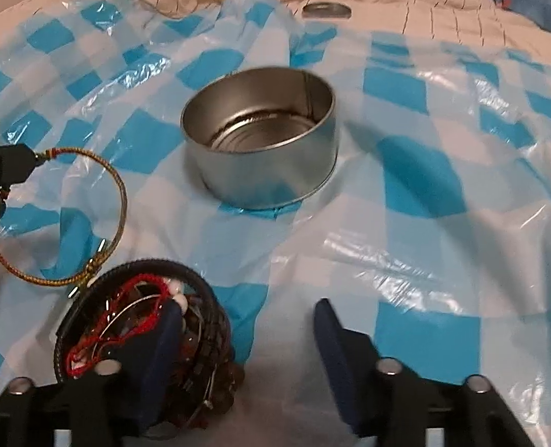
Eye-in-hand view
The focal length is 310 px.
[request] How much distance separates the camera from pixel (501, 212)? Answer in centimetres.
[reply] 12.9 centimetres
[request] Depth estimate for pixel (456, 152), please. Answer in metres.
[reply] 0.174 metres
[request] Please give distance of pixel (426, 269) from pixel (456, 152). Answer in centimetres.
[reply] 8.4 centimetres
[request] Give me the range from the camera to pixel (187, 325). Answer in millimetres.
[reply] 114 millimetres
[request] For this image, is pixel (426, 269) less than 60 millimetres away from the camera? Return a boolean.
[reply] false
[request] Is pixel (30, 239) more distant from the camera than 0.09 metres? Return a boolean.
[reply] true
